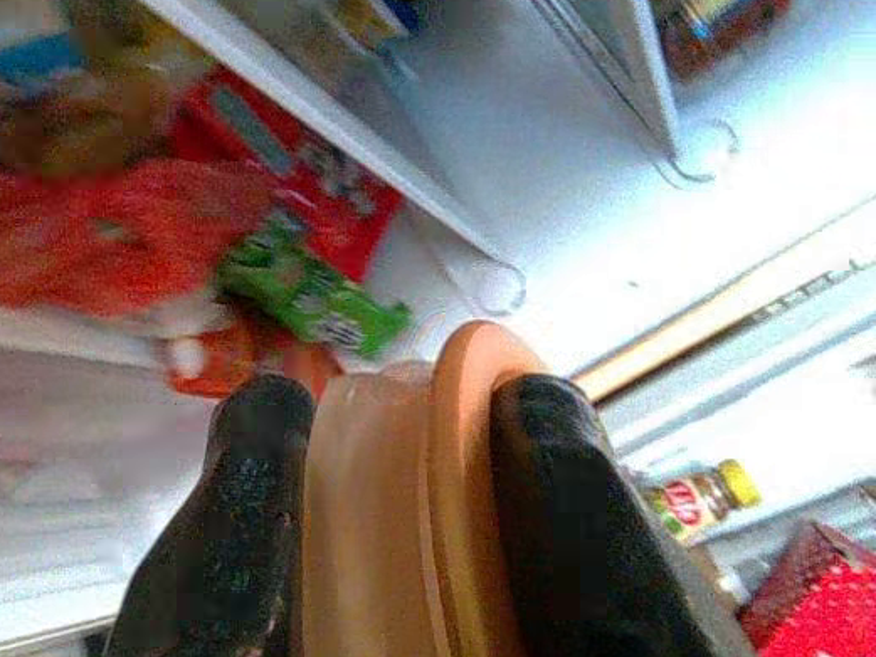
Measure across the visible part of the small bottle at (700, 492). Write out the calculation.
True size ≈ 3.7 cm
Edges: (691, 474), (716, 522)
Size in pixels = sqrt((716 - 691)^2 + (522 - 474)^2) = 54 px
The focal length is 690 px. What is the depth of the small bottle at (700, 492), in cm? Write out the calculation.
Distance from the camera = focal length * true size / size in pixels = 690 * 3.7 / 54 = 47.3 cm
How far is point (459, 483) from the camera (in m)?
0.075
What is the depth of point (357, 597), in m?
0.073
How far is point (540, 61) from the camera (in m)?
0.580
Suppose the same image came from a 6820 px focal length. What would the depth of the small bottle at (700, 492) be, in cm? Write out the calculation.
Distance from the camera = focal length * true size / size in pixels = 6820 * 3.7 / 54 = 467.3 cm
